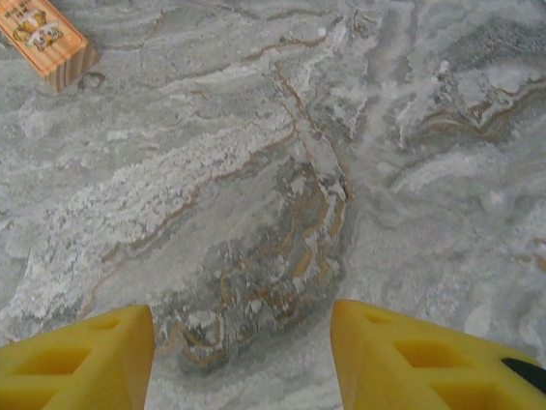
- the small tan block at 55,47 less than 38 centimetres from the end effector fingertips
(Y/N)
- Y
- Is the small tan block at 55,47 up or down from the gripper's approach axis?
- up
